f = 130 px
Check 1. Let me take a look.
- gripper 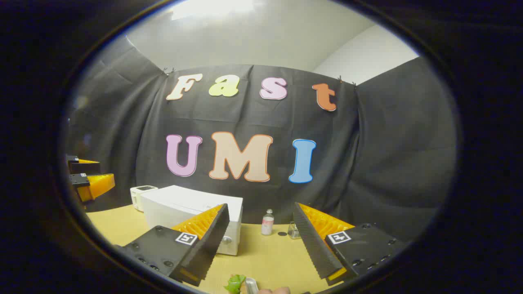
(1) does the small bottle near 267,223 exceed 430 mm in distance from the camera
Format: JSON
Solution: {"estimate": true}
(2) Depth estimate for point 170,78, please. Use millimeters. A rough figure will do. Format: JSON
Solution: {"estimate_mm": 798}
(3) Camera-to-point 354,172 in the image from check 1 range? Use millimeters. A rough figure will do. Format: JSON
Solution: {"estimate_mm": 736}
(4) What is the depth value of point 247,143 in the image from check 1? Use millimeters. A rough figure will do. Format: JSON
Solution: {"estimate_mm": 786}
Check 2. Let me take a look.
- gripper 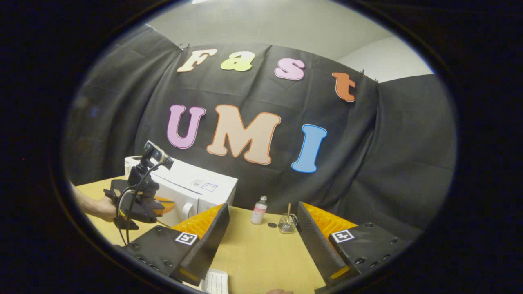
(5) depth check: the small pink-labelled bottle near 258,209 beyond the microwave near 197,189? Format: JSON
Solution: {"estimate": true}
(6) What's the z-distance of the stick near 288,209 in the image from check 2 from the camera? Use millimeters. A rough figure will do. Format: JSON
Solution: {"estimate_mm": 631}
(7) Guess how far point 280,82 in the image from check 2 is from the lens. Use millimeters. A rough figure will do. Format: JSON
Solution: {"estimate_mm": 697}
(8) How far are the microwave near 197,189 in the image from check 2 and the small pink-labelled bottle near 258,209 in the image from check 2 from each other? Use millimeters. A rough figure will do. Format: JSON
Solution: {"estimate_mm": 336}
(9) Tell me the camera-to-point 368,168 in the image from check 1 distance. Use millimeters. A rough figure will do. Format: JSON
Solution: {"estimate_mm": 617}
